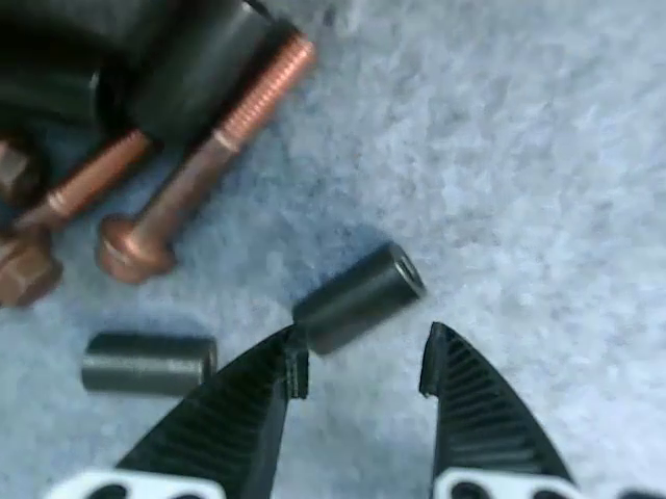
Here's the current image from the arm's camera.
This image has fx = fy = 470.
Q1. Give me the depth of the surface at (280, 335).
A1. roughly 4.9 inches

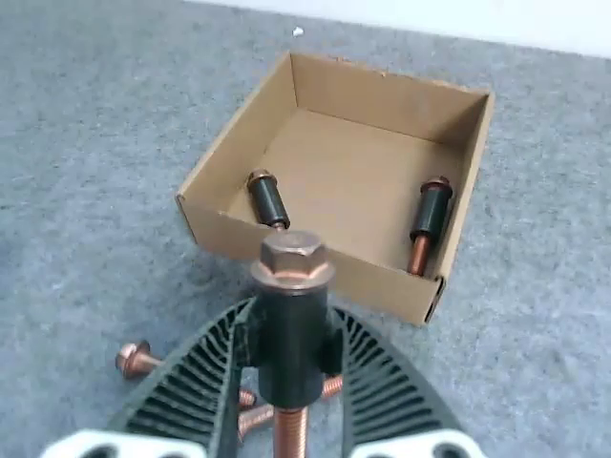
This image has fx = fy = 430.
Q2. Give me the depth of the surface at (200, 356).
A2. roughly 3.9 inches

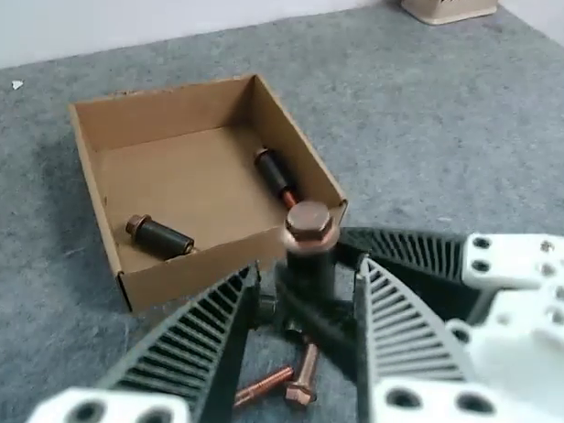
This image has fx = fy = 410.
Q3. Give me the depth of the surface at (333, 372).
A3. roughly 10.0 inches

